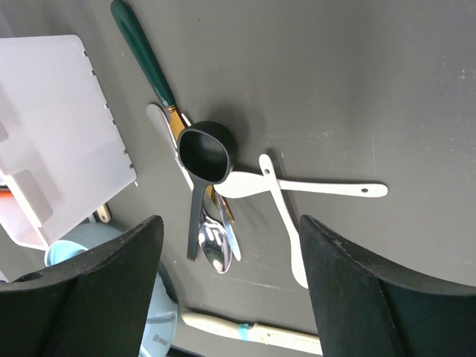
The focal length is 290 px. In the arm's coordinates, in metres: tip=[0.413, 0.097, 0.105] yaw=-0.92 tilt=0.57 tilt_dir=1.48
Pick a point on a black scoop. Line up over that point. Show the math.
Black scoop: at (202, 152)
Spot straight below the gripper: (282, 157)
Gap right in the image ≈ -0.060 m
Gap up in the image ≈ -0.002 m
Image right, in the arm's axes = (cos(yaw), sin(yaw)) = (cos(-0.92), sin(-0.92)) = (0.606, -0.796)
Image up, in the arm's axes = (-sin(yaw), cos(yaw)) = (0.796, 0.606)
Move = gap right * image right + gap up * image up = -0.060 * (0.606, -0.796) + (-0.002) * (0.796, 0.606) = (-0.038, 0.047) m
Goal = tip + move = (0.413, 0.097) + (-0.038, 0.047) = (0.375, 0.144) m
Length of the move = sqrt((-0.038)^2 + 0.047^2) = 0.060 m
Lined up to begin with (within 0.02 m)? 0.060 >= 0.02, so no
